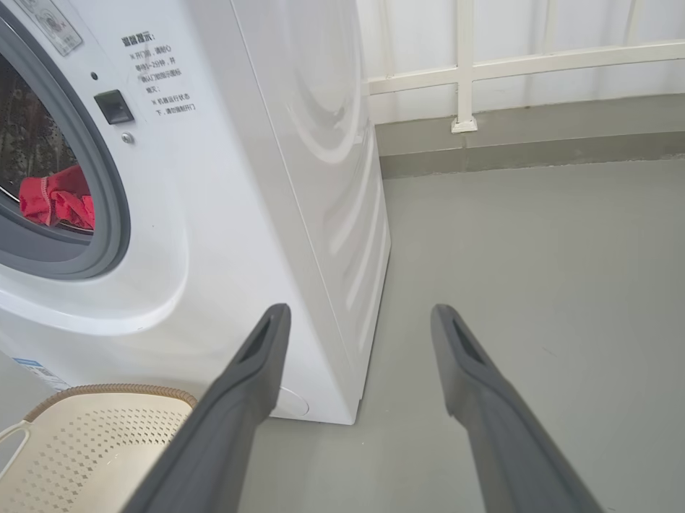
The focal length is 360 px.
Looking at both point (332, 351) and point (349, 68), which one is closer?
point (332, 351)

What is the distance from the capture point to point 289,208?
0.961ft

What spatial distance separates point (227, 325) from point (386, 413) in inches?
10.47

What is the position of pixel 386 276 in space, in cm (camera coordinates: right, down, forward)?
(8.6, 4.2, 69.8)

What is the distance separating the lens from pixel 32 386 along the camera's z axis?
0.69 metres

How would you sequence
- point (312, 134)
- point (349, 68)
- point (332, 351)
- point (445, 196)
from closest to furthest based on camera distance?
point (312, 134)
point (332, 351)
point (349, 68)
point (445, 196)

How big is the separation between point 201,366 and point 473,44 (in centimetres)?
93.8

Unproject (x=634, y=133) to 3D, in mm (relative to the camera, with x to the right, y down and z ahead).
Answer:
(678, -286, 794)

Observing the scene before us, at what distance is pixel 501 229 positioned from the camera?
0.74 metres

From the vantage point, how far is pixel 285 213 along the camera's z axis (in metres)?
0.29

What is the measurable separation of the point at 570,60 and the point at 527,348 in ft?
2.47

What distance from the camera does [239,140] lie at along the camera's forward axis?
23.0cm

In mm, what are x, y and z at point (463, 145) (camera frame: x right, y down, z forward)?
(311, -286, 905)

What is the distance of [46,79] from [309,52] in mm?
206

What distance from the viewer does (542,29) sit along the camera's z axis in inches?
32.72

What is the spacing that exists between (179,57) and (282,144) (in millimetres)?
95

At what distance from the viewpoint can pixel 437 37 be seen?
875mm

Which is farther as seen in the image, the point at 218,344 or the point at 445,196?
the point at 445,196

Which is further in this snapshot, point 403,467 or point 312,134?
point 403,467

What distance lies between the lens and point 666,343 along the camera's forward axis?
0.47 meters

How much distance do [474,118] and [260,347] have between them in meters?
1.02

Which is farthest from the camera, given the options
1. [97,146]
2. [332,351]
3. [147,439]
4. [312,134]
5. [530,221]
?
[530,221]

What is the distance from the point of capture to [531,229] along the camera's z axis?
28.34 inches
